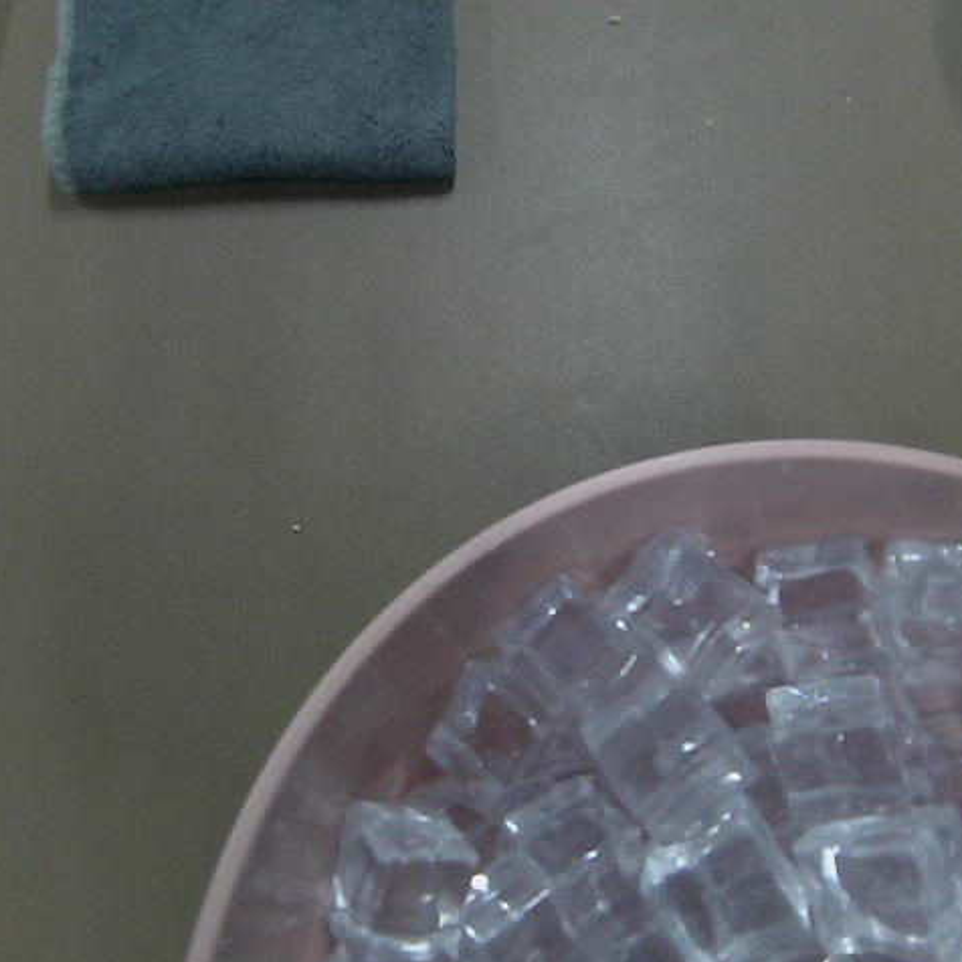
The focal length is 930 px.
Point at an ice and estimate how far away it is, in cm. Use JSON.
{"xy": [835, 748], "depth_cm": 17.7}
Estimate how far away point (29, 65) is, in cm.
30.5
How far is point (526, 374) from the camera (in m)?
0.271
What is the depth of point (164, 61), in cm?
29.2
